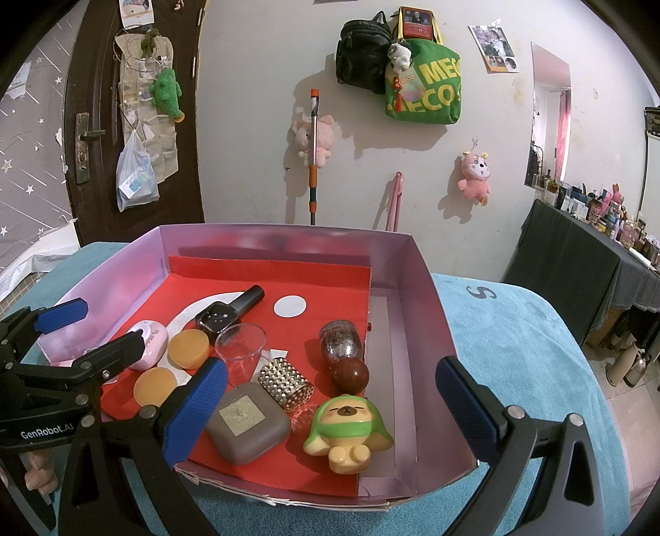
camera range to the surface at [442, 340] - 0.13 m
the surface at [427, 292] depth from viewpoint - 0.17 m
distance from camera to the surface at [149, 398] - 0.13 m
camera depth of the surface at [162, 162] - 0.84 m
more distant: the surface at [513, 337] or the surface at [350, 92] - the surface at [350, 92]
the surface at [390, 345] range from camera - 0.21 m
